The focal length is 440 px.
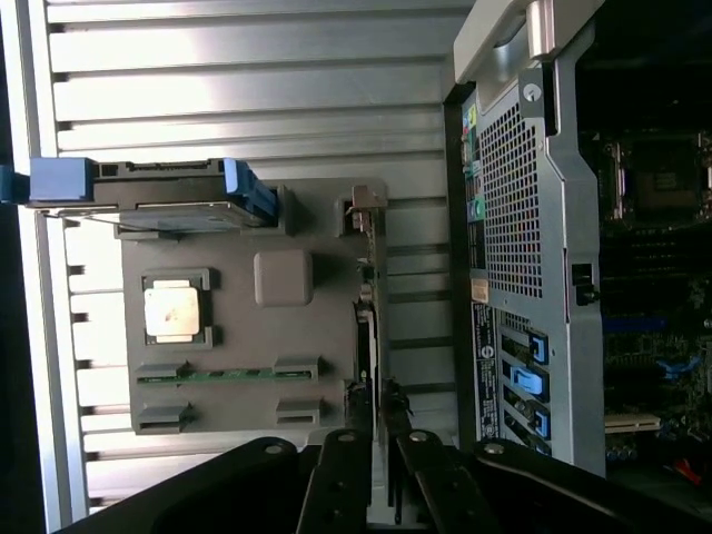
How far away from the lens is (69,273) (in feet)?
1.205

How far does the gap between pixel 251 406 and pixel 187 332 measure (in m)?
0.083

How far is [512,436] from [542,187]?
0.203 m

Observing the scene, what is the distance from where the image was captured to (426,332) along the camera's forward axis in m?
0.375

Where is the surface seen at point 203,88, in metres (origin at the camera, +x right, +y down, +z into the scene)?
(-0.127, -0.153, 0.362)

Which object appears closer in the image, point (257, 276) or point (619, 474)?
point (257, 276)

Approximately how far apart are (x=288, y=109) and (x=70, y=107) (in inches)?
7.16

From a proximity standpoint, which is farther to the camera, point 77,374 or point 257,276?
point 77,374

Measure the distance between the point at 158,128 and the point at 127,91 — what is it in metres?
0.040

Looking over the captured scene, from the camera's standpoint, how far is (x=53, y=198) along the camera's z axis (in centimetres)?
20.5

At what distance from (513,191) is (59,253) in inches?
14.16

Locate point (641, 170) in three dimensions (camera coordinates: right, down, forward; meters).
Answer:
(0.234, -0.083, 0.354)

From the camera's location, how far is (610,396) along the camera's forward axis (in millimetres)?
363

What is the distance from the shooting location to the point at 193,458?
374 millimetres

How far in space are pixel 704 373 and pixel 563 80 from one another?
30.0 centimetres

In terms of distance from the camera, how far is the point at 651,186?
35.5cm

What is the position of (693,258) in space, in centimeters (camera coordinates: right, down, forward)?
(28.0, -1.1, 35.8)

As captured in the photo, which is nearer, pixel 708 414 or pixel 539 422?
pixel 539 422

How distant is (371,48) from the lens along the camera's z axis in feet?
1.192

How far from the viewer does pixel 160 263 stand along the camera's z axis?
0.359 metres

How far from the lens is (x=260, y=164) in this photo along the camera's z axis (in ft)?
1.202
